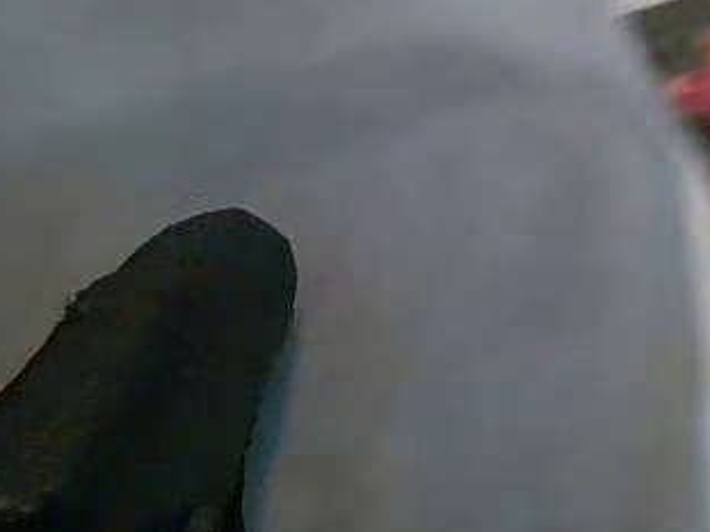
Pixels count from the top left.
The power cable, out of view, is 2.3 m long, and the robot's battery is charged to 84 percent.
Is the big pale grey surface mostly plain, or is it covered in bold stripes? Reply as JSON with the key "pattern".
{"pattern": "mostly plain"}

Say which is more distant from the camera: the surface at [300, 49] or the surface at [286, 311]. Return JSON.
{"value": "surface at [300, 49]"}

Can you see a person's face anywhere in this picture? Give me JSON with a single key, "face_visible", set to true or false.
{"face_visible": false}

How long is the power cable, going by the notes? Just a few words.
2.3 m long

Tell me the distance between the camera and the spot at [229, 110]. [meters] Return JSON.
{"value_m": 0.136}

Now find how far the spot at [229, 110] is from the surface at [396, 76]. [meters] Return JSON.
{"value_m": 0.026}

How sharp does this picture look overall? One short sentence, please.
The picture looks soft and blurry, with little fine detail.

